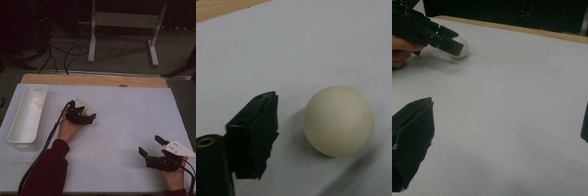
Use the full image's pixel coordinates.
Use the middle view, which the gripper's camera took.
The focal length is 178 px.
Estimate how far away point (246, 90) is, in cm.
13.6
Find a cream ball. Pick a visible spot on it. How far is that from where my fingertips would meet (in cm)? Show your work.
Where the fingertips would meet: pixel (335, 110), depth: about 11.4 cm
Cream ball: pixel (339, 121), depth: about 8.5 cm
Forward = object depth - fingertip depth = 8.5 - 11.4 = -2.9 cm
Right of the fingertips: about 0.0 cm
Down from the fingertips: about 0.4 cm
Total distance = sqrt(forward^2 + right^2 + down^2) = sqrt((-2.9)^2 + 0.0^2 + 0.4^2) = 2.9 cm
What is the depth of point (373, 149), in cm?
11.3
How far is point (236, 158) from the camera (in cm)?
6.6
